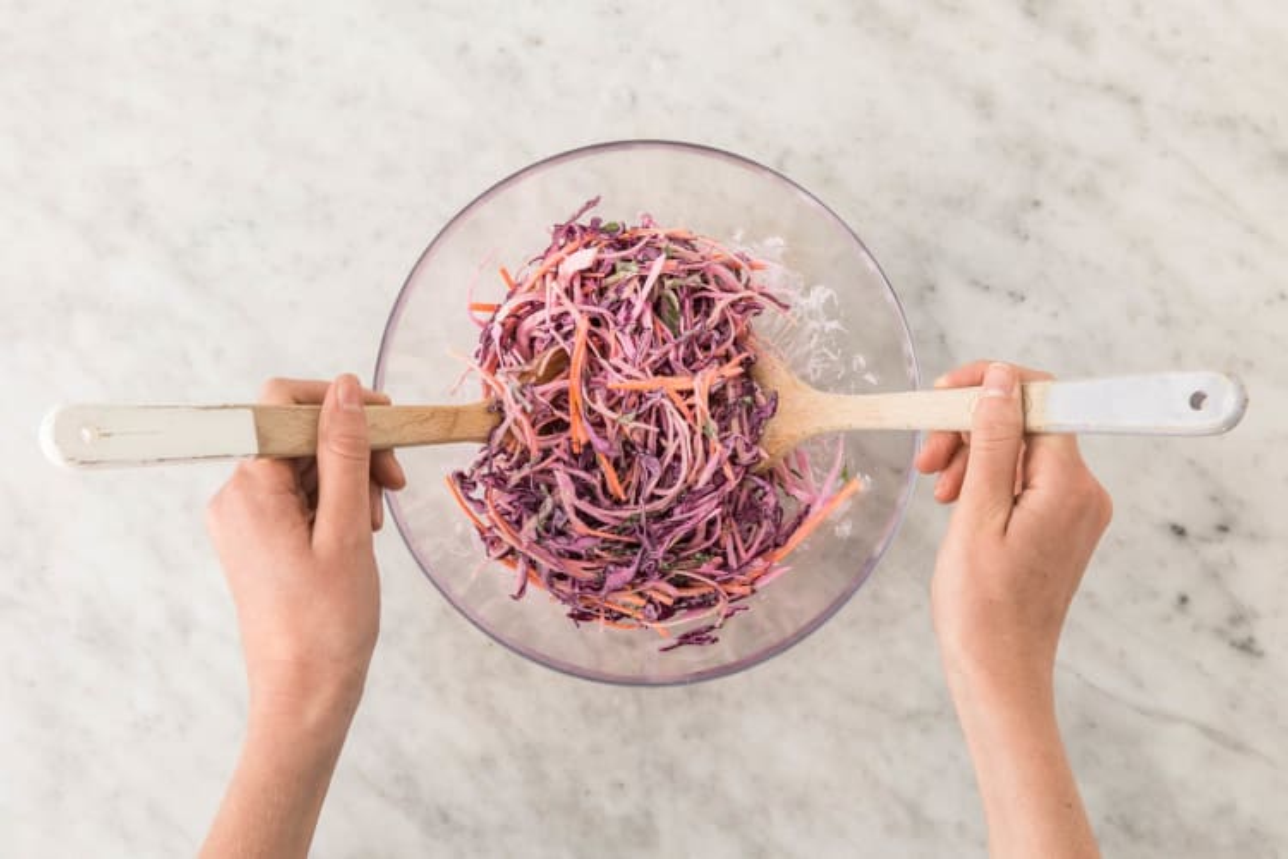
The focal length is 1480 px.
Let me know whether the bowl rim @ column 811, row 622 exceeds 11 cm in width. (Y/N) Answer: Y.
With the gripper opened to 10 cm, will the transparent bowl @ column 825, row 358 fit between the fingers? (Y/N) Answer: N.
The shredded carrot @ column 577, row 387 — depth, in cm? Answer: Approximately 66.3 cm.
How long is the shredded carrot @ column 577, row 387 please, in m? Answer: Approximately 0.061 m.
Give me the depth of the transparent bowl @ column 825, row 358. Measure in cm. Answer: Approximately 72.6 cm.
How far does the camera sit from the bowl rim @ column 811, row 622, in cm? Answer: Approximately 70.2 cm.
